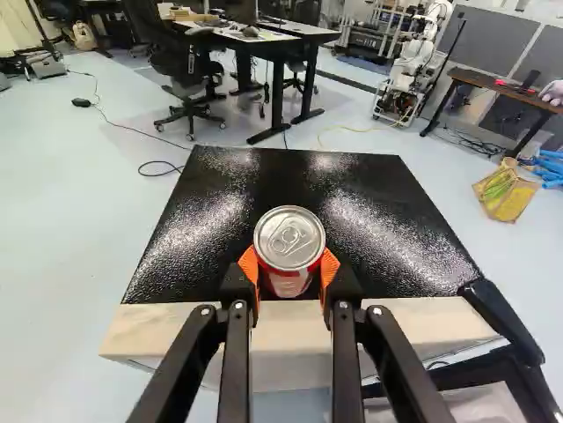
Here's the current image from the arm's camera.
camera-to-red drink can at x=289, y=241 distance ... 0.17 m
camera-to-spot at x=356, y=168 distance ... 0.45 m
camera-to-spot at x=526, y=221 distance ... 1.65 m
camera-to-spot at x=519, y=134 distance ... 2.30 m
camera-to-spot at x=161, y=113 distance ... 2.25 m
